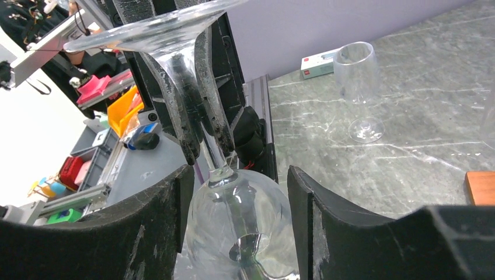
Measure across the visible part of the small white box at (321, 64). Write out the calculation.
True size ≈ 6.0 cm
Edges: (318, 53), (324, 74)
Apparent size = √((324 - 318)² + (74 - 53)²) = 22 px
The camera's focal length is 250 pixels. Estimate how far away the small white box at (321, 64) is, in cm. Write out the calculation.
Distance = focal length × true size / apparent size = 250 × 6.0 / 22 = 68.2 cm
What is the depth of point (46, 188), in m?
2.030
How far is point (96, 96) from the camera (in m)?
1.263
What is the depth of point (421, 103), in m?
0.483
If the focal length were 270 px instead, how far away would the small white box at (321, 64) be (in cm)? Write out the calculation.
Distance = focal length × true size / apparent size = 270 × 6.0 / 22 = 73.6 cm
